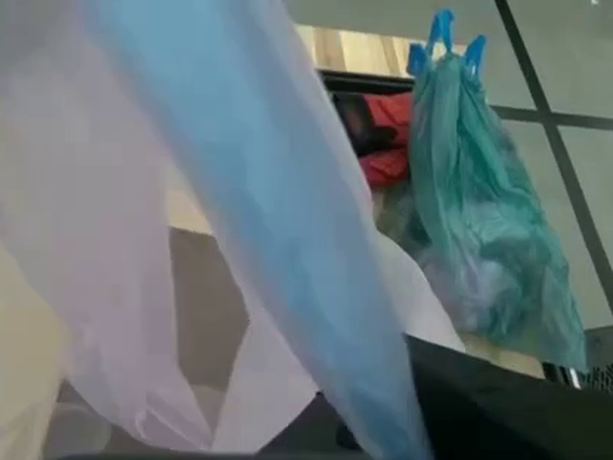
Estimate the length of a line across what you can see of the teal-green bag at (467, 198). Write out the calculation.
Actual size ~ 36.5 cm
Edges: (411, 46), (524, 353)
Size in pixels = sqrt((524 - 411)**2 + (353 - 46)**2) = 327 px
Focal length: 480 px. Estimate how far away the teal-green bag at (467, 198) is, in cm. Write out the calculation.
Depth = focal length * actual size / size in pixels = 480 * 36.5 / 327 = 53.6 cm
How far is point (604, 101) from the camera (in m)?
2.162
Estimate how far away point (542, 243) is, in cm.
48.2
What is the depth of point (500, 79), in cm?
205.6
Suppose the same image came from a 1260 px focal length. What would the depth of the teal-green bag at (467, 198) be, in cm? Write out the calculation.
Depth = focal length * actual size / size in pixels = 1260 * 36.5 / 327 = 140.6 cm
